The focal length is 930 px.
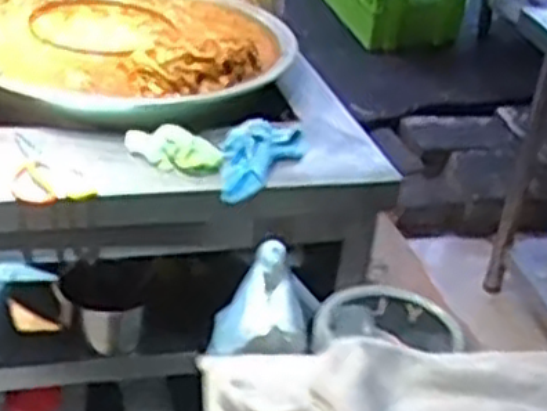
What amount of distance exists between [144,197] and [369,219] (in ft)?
1.14

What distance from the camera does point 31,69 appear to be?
57.26 inches

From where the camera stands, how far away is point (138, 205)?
122.8cm

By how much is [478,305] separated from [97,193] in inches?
67.11

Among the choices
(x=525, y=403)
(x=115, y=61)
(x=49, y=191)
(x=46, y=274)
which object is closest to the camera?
(x=525, y=403)

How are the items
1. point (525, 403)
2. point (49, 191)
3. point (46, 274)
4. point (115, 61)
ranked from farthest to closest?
point (46, 274)
point (115, 61)
point (49, 191)
point (525, 403)

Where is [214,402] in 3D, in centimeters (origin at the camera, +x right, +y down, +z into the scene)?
(-4.5, 15.1, 71.6)

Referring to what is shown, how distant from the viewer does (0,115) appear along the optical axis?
1.37 m

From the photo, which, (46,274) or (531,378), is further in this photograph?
(46,274)

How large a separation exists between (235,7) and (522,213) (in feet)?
4.63

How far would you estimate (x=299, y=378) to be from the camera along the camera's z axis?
2.402 ft

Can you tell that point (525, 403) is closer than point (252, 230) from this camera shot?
Yes

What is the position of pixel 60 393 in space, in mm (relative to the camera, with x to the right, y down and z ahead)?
(-355, 312, 1537)

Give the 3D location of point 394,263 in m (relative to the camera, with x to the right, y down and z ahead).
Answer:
(0.344, 0.166, 2.682)

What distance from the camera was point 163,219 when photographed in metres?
1.26

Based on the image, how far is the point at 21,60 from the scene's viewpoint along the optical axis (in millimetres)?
1470

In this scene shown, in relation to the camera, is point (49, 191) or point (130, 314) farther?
point (130, 314)

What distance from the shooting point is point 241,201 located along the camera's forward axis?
123.5cm

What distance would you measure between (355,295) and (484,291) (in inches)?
56.21

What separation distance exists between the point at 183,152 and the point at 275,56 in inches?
14.39

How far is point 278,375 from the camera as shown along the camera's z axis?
0.75 m

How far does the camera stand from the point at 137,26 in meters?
1.62

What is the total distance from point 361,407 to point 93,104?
803 mm
